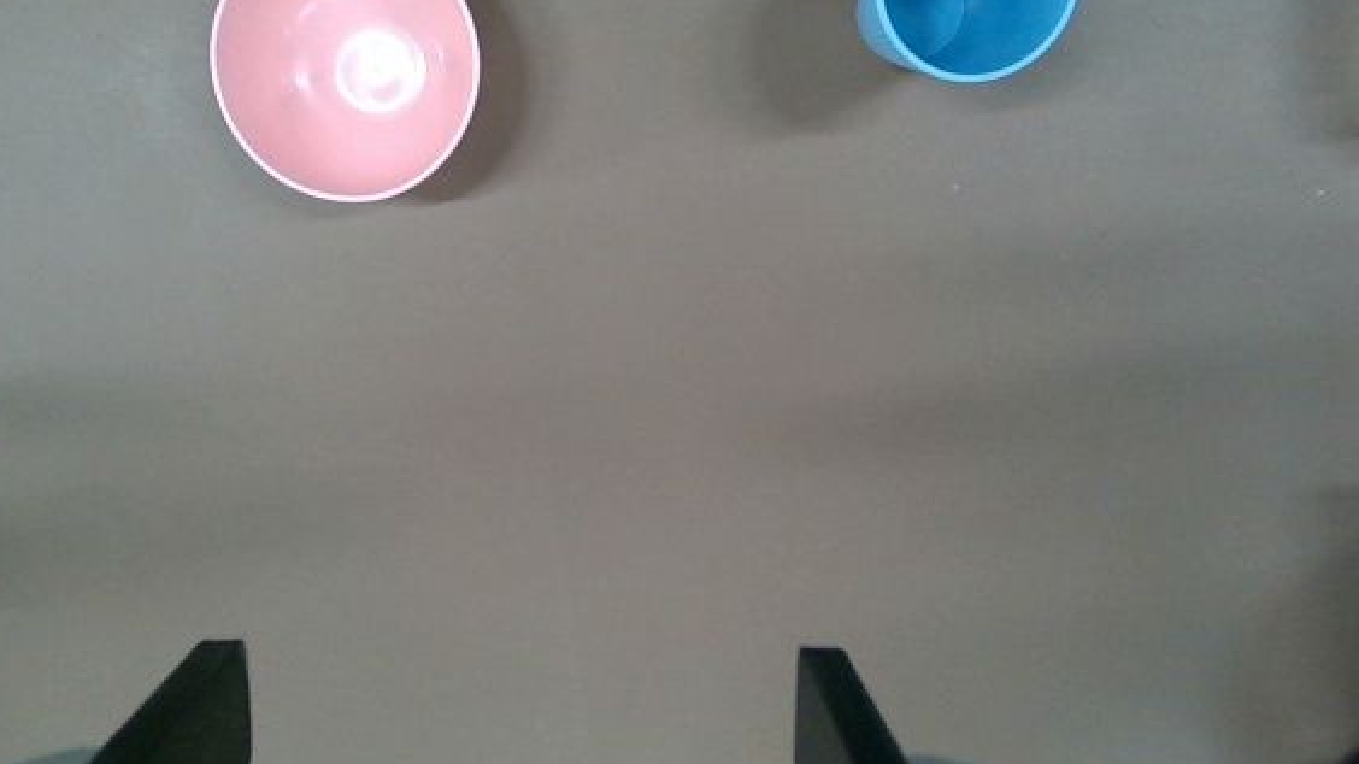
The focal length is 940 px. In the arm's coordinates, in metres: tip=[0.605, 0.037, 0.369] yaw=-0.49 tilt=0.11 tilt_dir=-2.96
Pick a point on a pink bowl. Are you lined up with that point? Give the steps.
Pink bowl: pixel (345, 59)
Spot straight below the gripper: (623, 312)
Offset right in the image ≈ -0.147 m
Offset up in the image ≈ 0.140 m
Image right, in the arm's axes = (cos(yaw), sin(yaw)) = (cos(-0.49), sin(-0.49)) = (0.882, -0.471)
Image up, in the arm's axes = (-sin(yaw), cos(yaw)) = (0.471, 0.882)
Move = offset right × image right + offset up × image up = -0.147 × (0.882, -0.471) + 0.140 × (0.471, 0.882) = (-0.064, 0.193) m
Target = tip + move = (0.605, 0.037) + (-0.064, 0.193) = (0.541, 0.230) m
Distance to move = √((-0.064)² + 0.193²) = 0.203 m
Lined up (within 0.02 m)? 0.203 ≥ 0.02, so no
